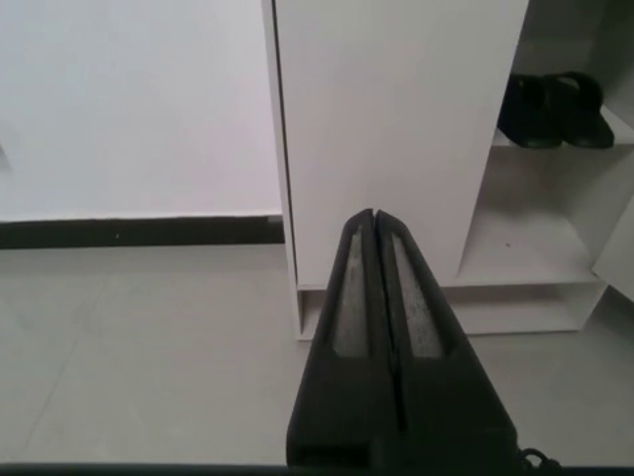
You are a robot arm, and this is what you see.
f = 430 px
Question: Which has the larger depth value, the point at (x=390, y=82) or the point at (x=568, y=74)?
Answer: the point at (x=568, y=74)

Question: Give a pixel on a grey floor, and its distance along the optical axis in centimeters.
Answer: (x=116, y=357), 66 cm

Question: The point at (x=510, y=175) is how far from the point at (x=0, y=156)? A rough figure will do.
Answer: 85 cm

